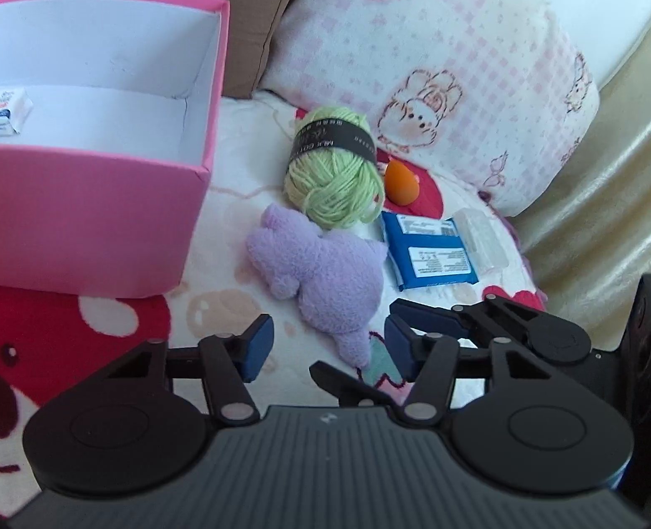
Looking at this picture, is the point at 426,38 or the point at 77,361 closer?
the point at 77,361

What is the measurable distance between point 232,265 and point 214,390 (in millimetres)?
139

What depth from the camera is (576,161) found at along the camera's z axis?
569 millimetres

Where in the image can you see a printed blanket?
(249, 224)

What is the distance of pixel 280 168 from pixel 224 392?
23.2 cm

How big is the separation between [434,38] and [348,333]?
33.4 centimetres

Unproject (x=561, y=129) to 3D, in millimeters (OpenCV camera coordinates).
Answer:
(447, -246, 419)

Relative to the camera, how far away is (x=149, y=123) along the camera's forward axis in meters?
0.21

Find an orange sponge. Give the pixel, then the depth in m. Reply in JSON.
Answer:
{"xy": [401, 184], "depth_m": 0.330}

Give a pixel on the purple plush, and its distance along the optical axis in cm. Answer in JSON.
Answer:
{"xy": [324, 265], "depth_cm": 20.0}

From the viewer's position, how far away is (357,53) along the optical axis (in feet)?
0.92

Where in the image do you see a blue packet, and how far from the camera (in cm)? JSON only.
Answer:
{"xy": [432, 251], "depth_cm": 29.7}

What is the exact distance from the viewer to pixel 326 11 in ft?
0.80

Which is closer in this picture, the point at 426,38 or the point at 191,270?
the point at 191,270

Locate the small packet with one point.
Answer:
(6, 112)

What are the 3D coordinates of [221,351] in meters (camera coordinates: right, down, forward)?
(-0.032, 0.027, 0.090)

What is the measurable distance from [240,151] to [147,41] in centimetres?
13.7

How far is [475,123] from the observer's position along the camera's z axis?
0.39 meters

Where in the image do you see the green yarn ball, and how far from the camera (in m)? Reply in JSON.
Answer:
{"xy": [334, 174], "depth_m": 0.219}

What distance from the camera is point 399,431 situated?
0.06m

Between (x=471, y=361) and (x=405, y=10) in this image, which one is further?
(x=405, y=10)

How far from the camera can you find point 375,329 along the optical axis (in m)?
0.23

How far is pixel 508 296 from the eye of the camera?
1.226 ft
